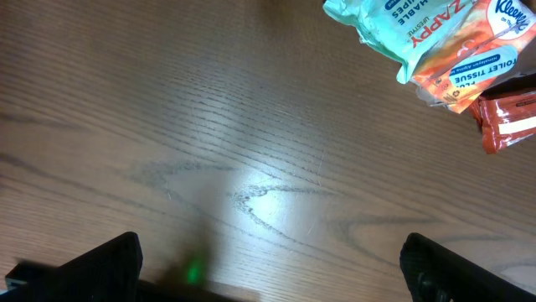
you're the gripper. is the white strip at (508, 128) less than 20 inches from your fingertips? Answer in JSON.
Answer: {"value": true}
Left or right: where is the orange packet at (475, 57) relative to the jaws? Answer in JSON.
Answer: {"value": "right"}
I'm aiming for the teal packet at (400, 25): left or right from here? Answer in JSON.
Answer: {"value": "right"}
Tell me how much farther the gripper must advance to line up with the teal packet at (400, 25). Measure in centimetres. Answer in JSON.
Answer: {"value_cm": 11.9}
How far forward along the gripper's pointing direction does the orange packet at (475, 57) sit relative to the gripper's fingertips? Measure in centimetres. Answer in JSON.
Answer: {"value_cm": 12.4}
